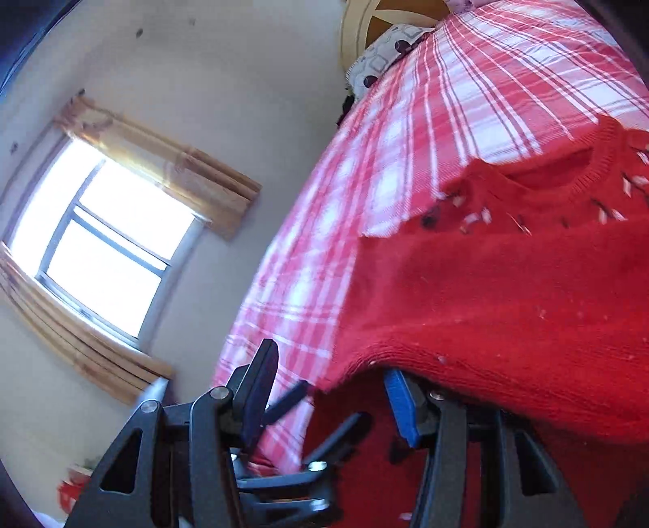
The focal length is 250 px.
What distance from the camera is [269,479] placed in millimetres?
114

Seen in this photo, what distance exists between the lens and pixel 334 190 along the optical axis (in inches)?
20.56

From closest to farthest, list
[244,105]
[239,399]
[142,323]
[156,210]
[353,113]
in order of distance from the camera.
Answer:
[239,399] → [353,113] → [142,323] → [156,210] → [244,105]

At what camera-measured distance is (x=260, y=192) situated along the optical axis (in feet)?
5.036

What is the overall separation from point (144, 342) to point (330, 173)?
4.394ft

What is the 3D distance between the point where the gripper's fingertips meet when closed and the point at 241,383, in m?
0.056

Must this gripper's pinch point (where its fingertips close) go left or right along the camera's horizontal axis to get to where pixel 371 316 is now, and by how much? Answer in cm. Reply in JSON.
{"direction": "right", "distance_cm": 3.3}

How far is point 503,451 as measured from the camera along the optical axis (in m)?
0.044

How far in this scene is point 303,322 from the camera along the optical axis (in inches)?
13.47

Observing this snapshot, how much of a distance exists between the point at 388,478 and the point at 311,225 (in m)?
0.484

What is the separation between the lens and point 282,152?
5.387ft

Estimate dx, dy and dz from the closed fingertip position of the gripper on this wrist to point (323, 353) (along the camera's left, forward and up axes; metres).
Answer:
(0.005, 0.138, -0.044)

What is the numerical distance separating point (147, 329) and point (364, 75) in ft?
5.929

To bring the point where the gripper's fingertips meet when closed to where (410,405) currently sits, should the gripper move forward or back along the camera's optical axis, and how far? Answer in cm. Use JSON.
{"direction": "back", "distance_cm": 5.7}

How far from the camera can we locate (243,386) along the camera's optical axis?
3.20 inches

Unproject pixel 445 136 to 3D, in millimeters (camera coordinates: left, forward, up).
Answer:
(-155, 259, 187)

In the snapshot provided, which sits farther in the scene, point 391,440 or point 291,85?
point 291,85

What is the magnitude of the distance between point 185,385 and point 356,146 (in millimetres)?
1480

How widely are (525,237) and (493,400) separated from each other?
0.113 m

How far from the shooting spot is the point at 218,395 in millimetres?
73

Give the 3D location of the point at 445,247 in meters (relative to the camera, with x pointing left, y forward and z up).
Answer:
(-0.085, 0.164, 0.024)

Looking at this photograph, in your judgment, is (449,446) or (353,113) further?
(353,113)

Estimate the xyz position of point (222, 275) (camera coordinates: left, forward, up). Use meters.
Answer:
(0.628, 1.420, 0.026)

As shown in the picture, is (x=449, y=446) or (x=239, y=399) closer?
(x=449, y=446)

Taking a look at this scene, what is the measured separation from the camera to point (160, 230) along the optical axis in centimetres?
129.8

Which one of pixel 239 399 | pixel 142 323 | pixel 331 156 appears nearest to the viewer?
pixel 239 399

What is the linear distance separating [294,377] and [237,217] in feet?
4.343
